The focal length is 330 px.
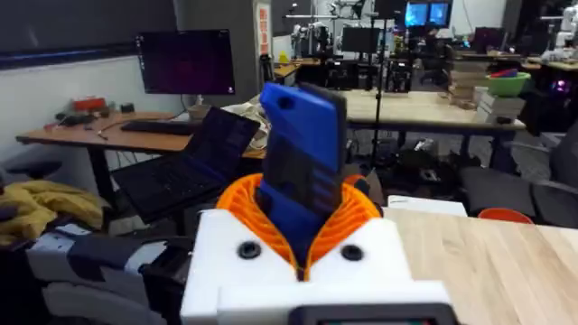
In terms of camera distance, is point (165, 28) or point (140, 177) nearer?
point (140, 177)

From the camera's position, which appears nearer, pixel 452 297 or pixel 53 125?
pixel 452 297

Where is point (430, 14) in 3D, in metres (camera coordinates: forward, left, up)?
(6.053, -2.513, 2.622)

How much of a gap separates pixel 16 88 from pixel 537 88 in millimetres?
5263

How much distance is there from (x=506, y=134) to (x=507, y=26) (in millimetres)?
5103

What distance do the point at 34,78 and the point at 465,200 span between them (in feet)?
7.769

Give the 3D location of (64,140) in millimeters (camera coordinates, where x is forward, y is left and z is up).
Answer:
(1730, 1199, 90)

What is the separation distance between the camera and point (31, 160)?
1891 mm

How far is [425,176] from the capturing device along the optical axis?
2.524m

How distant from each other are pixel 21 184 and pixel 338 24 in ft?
18.089

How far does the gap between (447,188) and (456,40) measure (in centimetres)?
456.0

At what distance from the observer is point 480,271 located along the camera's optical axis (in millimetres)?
675

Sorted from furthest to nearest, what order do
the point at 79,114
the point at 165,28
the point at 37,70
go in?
the point at 165,28 → the point at 79,114 → the point at 37,70

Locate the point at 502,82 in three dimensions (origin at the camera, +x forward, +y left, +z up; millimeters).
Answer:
(1894, -1201, 431)

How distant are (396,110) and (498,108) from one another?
0.609m

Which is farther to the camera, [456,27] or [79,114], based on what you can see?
[456,27]

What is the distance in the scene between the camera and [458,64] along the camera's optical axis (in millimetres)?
2401

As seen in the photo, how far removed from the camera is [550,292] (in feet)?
2.055

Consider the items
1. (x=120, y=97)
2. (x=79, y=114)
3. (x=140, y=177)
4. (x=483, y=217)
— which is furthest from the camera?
(x=120, y=97)

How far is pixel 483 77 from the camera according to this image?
7.628ft

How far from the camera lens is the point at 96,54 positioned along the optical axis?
2201 mm

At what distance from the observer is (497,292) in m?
0.626

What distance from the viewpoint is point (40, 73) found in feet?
6.121
